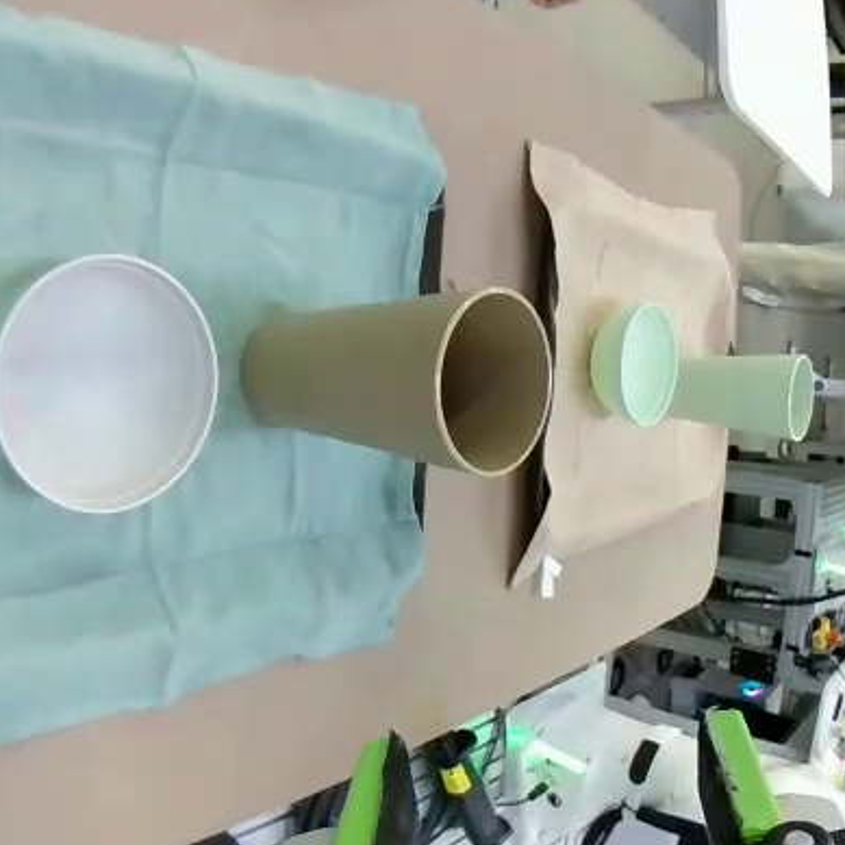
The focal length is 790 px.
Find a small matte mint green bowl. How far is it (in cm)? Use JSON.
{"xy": [635, 359], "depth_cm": 73.2}
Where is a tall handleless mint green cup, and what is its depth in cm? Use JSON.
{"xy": [761, 392], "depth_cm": 72.4}
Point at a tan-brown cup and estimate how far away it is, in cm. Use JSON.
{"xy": [465, 385], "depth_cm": 40.8}
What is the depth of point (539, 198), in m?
0.722
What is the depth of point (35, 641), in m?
0.350
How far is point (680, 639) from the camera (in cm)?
303.4
